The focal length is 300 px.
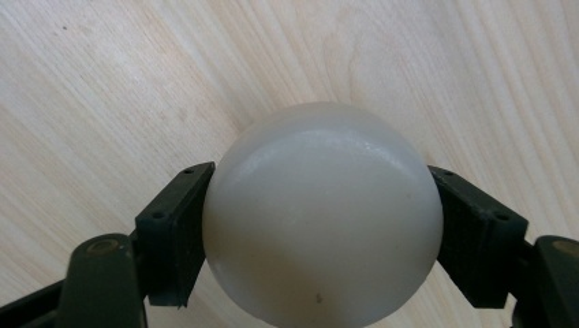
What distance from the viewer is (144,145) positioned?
0.459 ft

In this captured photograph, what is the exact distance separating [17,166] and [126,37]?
0.267ft

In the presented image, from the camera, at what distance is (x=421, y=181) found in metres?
0.07

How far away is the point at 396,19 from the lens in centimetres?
13.2

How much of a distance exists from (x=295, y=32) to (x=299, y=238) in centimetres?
9.5

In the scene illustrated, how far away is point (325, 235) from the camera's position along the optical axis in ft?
0.24

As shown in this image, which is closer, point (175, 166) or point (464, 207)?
point (464, 207)

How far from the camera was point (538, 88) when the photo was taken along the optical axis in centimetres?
14.7

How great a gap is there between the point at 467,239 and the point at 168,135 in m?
0.12

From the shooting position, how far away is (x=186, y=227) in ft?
0.24

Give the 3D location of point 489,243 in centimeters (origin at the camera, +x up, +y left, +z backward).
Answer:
(-1.8, -4.6, -6.7)

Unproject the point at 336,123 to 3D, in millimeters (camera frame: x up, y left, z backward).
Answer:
(10, -11, -71)

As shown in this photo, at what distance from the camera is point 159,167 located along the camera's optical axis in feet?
0.47

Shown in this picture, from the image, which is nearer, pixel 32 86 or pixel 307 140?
pixel 307 140

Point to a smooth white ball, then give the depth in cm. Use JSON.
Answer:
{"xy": [321, 211], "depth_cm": 7.2}

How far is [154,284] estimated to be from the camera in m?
0.07

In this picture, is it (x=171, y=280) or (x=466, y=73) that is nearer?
(x=171, y=280)

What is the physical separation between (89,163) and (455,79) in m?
0.18
